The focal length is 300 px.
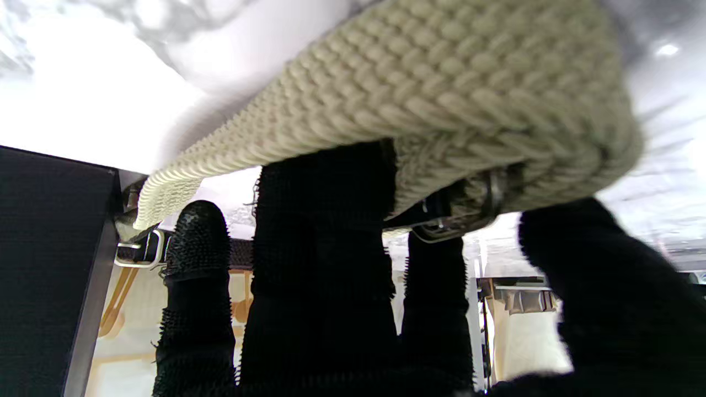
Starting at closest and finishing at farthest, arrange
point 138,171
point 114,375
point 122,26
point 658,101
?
1. point 122,26
2. point 658,101
3. point 138,171
4. point 114,375

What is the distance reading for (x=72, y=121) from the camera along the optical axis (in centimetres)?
11.2

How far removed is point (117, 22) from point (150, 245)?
0.295 metres

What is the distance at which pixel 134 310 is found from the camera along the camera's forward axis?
53.6 centimetres

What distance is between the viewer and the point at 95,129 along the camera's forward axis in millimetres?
117

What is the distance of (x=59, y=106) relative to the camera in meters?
0.103

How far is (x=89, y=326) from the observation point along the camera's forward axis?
0.527 ft

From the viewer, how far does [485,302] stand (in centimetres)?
215.5

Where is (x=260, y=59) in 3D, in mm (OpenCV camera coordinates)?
(-22, -37, 79)

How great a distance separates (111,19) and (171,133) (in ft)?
0.181

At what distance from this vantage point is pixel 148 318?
1.794 ft

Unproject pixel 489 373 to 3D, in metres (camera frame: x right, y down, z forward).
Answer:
(0.986, 1.171, 2.050)

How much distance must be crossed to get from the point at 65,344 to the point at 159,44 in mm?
140

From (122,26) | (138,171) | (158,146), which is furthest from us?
(138,171)

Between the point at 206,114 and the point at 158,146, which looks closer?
the point at 206,114

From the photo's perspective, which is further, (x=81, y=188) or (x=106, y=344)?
(x=106, y=344)

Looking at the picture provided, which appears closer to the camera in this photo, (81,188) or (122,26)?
(122,26)

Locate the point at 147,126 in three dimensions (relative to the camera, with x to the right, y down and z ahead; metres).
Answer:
(-0.075, -0.029, 0.114)

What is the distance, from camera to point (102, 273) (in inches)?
6.73

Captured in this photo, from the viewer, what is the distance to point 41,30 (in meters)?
0.071

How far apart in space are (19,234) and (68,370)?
0.210 ft

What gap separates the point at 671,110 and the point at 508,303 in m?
2.600

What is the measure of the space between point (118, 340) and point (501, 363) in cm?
233.6
